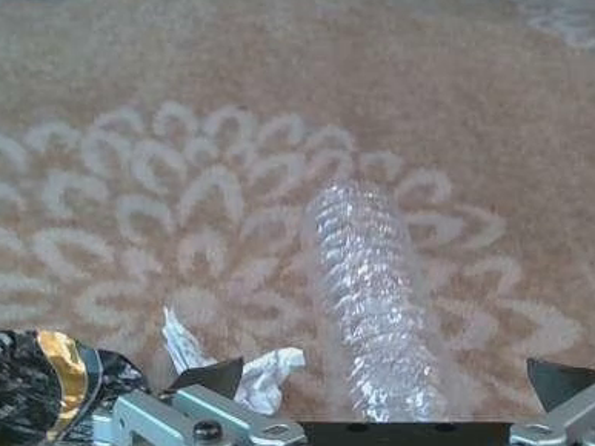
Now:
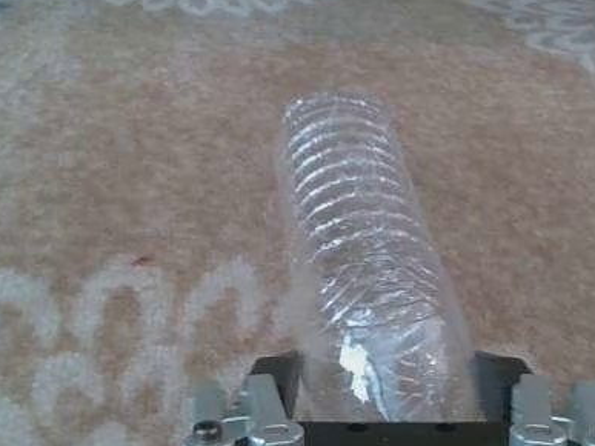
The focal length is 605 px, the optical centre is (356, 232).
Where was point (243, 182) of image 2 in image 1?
[304, 79]
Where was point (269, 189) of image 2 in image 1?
[319, 85]
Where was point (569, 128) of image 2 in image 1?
[532, 76]
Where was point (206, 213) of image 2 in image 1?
[280, 91]
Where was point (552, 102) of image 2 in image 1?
[528, 60]
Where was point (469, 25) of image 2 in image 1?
[488, 7]
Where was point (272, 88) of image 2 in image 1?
[333, 33]
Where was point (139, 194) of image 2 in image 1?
[243, 78]
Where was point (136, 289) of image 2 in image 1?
[237, 119]
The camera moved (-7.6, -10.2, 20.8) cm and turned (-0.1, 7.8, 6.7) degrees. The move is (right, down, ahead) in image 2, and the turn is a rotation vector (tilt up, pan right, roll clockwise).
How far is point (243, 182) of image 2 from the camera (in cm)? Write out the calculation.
Match in image 1: (304, 79)
Lens distortion: small
Corrected for the turn = (304, 79) rotated by (0.1, -7.8, -6.7) degrees = (201, 86)
Shift in y = 86 − 182 = -96 px
Pixels from centre = 86 − 232 = -146 px
Depth = (focal length × move down − pixels from centre × move ahead) / shift = (605 × (-10.2) − (-146) × 20.8) / (-96) = (-6171 − (-3036.8)) / (-96) = -3134.2 / (-96) = 32.6 cm
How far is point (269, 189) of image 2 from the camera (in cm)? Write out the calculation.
Match in image 1: (319, 85)
Lens distortion: small
Corrected for the turn = (319, 85) rotated by (0.1, -7.8, -6.7) degrees = (218, 91)
Shift in y = 91 − 189 = -98 px
Pixels from centre = 91 − 232 = -141 px
Depth = (focal length × move down − pixels from centre × move ahead) / shift = (605 × (-10.2) − (-141) × 20.8) / (-98) = (-6171 − (-2932.8)) / (-98) = -3238.2 / (-98) = 33.0 cm
